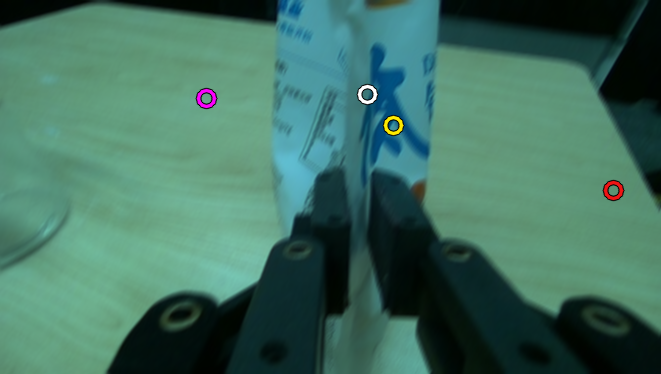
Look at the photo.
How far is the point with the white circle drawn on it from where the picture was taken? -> Approximately 0.097 metres.
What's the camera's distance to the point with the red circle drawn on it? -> 0.239 metres from the camera.
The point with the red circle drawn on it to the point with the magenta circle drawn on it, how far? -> Roughly 0.352 metres.
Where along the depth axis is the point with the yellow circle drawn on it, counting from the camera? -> 0.119 metres from the camera.
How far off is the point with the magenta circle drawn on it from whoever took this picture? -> Looks like 0.338 metres.
